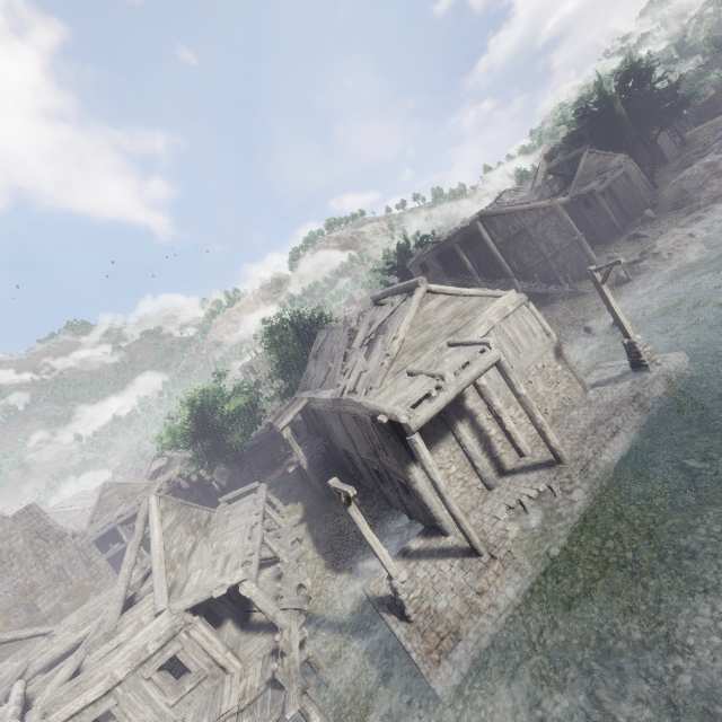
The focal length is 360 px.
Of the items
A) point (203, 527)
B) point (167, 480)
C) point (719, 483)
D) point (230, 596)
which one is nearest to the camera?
point (719, 483)

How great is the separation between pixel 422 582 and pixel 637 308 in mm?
20712

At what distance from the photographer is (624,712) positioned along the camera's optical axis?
752cm

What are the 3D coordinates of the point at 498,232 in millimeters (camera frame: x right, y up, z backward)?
(11444, 10691, -30141)

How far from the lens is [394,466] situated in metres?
14.2

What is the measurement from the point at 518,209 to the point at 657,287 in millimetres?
11348

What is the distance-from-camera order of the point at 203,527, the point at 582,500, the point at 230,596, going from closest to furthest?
the point at 582,500
the point at 230,596
the point at 203,527

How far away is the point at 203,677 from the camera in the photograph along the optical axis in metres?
11.8

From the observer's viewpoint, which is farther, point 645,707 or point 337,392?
point 337,392

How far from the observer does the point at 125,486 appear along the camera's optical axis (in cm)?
3750

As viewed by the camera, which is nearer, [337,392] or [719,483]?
[719,483]

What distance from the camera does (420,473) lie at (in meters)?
13.7

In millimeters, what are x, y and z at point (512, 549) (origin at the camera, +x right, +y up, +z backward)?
(4765, -5934, -11336)

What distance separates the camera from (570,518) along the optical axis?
12.2 meters

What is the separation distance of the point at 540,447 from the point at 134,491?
1560 inches

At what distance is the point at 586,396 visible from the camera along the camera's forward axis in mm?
16734

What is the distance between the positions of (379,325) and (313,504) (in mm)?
12866

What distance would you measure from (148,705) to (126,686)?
930 millimetres

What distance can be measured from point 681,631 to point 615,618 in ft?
4.24

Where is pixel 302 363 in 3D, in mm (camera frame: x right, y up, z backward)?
(-5427, -263, -33719)

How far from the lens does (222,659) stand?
11859 millimetres

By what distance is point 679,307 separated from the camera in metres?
19.7

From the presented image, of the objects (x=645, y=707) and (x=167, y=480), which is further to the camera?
(x=167, y=480)
